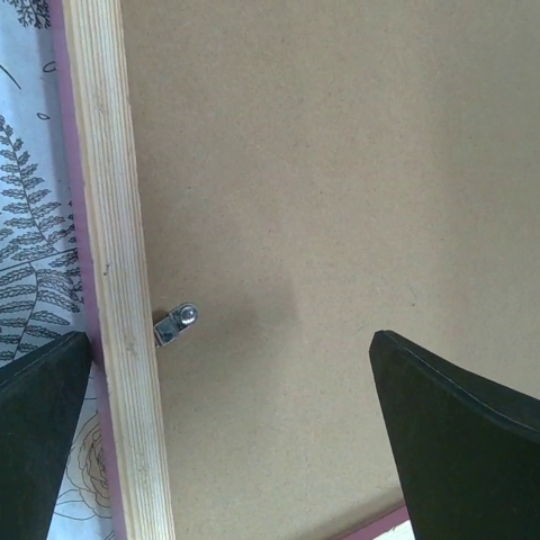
Which way, and how far, should the hand shift sideways to be centered on the small metal clip at pixel (179, 320)? No need to be exact. left by 2 centimetres
How much reach is still needed along the approach axis to get level with the small metal clip at pixel (179, 320)? No need to be exact. about 1 centimetre
